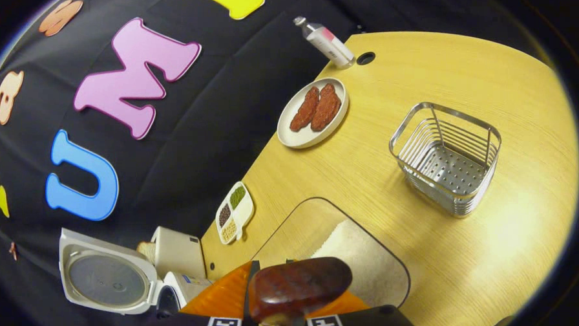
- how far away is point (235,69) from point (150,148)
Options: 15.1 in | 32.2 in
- 15.1 in
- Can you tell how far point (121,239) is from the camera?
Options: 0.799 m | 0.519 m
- 0.519 m
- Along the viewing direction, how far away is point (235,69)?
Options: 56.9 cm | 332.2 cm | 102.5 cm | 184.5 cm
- 56.9 cm
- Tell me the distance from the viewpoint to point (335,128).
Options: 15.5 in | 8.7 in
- 15.5 in
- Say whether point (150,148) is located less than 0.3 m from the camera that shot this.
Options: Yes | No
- No
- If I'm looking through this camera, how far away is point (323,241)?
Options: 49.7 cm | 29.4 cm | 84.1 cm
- 29.4 cm
